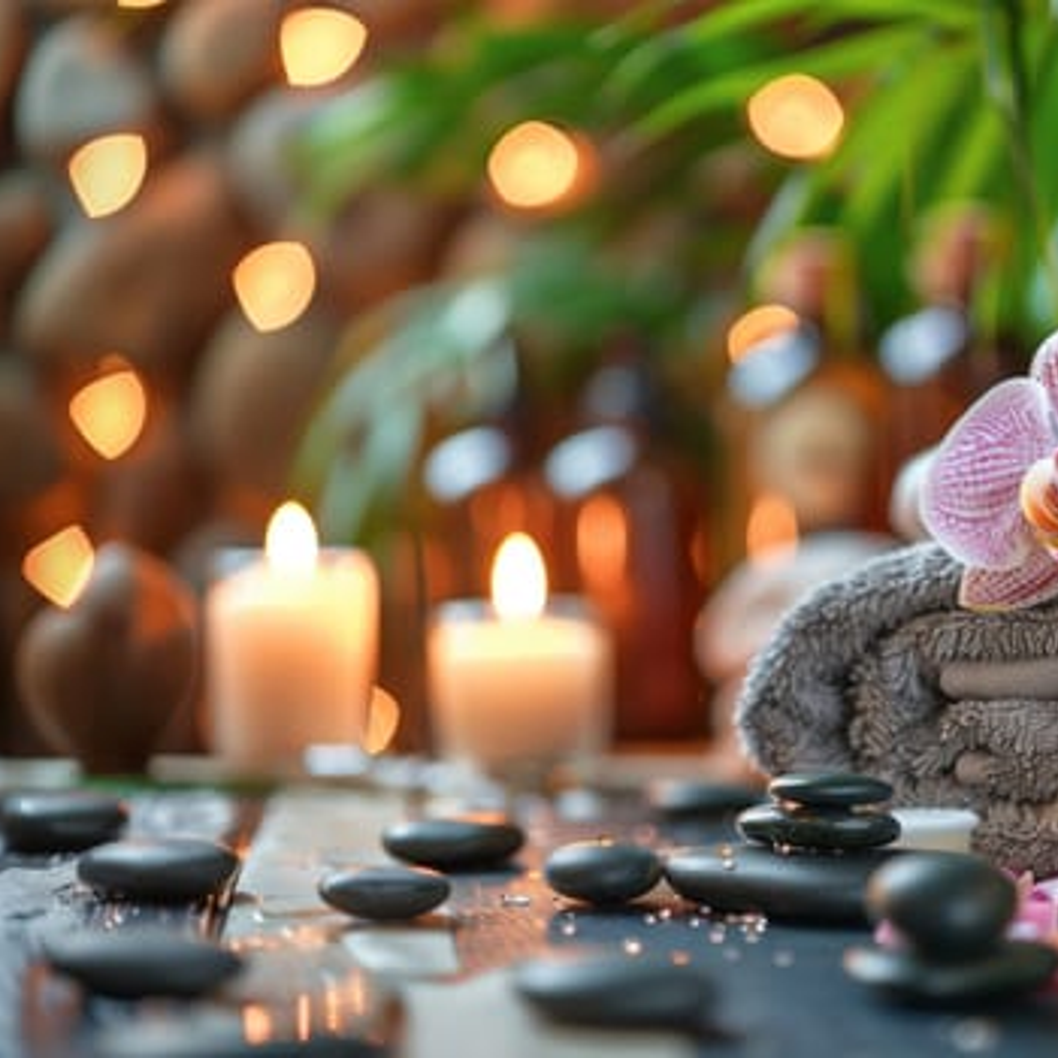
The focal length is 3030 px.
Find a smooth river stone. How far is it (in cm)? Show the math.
Pixel: (778, 881)
Endpoints: (669, 875), (866, 884)
Span in the image = √((866 - 669)² + (884 - 875)²) = 197 px
Actual span ≈ 4.5 cm
Distance = focal length · actual span / span in the image = 3030 · 4.5 / 197 = 69.2 cm
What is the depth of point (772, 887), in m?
0.691
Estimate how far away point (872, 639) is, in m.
0.775
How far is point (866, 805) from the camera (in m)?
0.718
